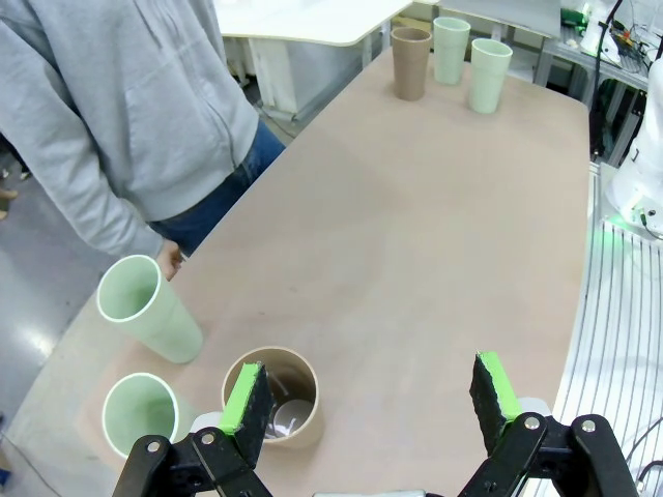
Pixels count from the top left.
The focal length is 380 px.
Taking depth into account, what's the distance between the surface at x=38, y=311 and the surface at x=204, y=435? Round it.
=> The distance is about 219 cm.
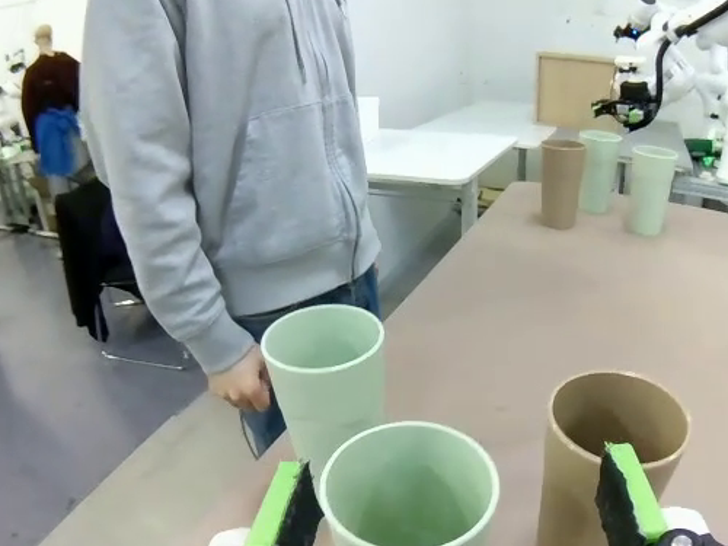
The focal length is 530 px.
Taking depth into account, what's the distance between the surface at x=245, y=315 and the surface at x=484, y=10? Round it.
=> The distance is about 350 cm.
